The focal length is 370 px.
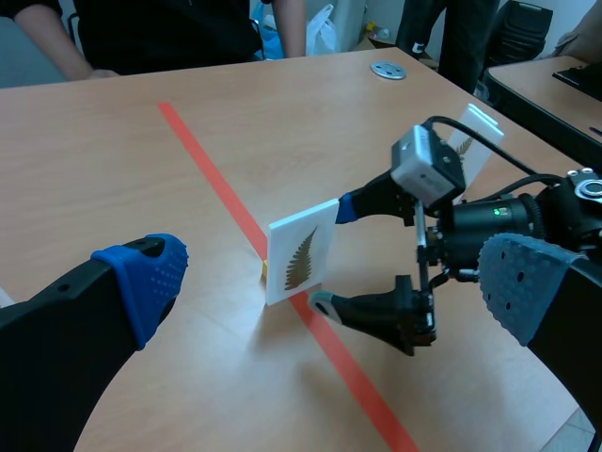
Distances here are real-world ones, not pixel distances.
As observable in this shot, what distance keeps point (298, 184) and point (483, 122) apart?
0.238m

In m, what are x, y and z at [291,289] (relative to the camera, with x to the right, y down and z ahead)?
(-0.012, 0.052, 0.345)

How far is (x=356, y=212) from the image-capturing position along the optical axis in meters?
0.322

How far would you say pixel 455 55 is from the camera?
140.8 centimetres

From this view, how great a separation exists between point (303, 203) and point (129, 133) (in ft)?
0.783

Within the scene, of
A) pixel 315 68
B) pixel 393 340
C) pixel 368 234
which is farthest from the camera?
pixel 315 68

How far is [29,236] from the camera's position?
34.5 centimetres

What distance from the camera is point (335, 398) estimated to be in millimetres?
298

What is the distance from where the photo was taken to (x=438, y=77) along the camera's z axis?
78.0cm

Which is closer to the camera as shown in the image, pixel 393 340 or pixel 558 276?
pixel 558 276

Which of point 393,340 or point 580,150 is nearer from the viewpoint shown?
point 393,340

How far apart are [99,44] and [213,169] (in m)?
0.522

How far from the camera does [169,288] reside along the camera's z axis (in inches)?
4.12

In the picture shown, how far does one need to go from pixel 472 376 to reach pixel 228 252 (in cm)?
25.6

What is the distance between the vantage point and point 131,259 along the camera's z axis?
0.285 ft

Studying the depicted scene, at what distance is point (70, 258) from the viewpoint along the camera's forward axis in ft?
1.108

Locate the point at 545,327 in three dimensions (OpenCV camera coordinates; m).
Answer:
(0.057, 0.022, 0.087)

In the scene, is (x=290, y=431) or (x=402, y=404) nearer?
(x=290, y=431)

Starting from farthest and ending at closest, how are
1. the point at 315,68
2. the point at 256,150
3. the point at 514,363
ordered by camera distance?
the point at 315,68, the point at 256,150, the point at 514,363

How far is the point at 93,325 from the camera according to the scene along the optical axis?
7.7cm

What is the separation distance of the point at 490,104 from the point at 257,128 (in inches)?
25.55

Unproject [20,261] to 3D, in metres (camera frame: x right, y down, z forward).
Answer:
(-0.255, 0.025, 0.328)
